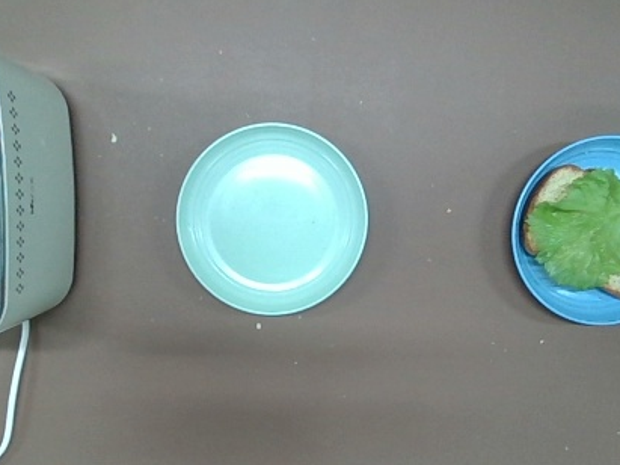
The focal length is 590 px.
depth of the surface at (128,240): 62.4 centimetres
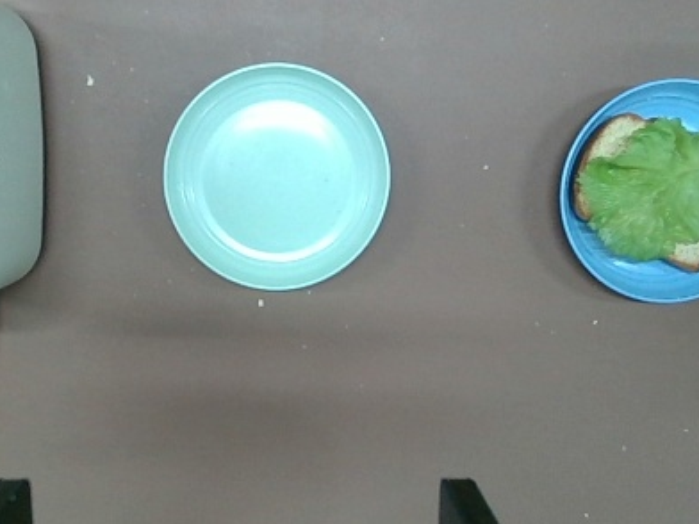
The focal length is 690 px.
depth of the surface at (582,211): 63.0 centimetres
